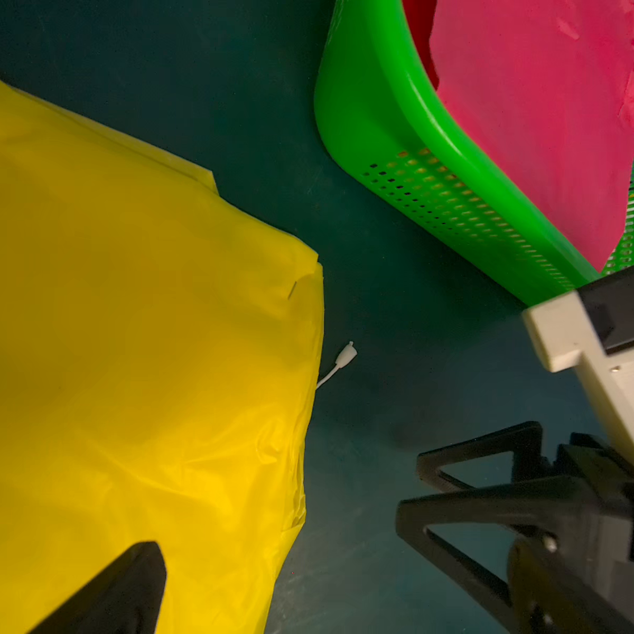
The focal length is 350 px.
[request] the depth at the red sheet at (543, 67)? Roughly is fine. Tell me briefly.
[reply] The red sheet at (543, 67) sits about 223 mm away.
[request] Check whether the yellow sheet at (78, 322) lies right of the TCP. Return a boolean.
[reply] False
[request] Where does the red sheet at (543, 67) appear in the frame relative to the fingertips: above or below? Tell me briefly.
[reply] In the frame, the red sheet at (543, 67) is above the fingertips.
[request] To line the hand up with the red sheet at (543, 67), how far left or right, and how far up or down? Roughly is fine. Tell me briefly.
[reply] Jog 128 mm to the right and 125 mm up.
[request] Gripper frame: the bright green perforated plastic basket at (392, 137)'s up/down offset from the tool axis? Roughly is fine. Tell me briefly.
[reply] Jog 88 mm up.
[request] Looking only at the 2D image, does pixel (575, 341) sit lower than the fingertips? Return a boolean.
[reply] False.
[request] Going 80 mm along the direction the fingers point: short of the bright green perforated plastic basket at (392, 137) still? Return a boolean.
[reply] True
